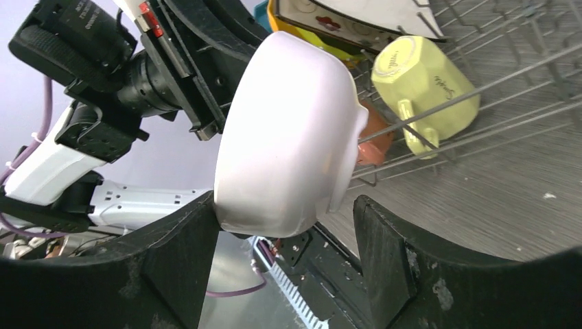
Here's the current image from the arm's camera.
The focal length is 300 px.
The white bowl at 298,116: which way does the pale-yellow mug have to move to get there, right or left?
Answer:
Left.
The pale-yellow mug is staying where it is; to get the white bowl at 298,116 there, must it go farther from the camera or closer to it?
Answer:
Farther.
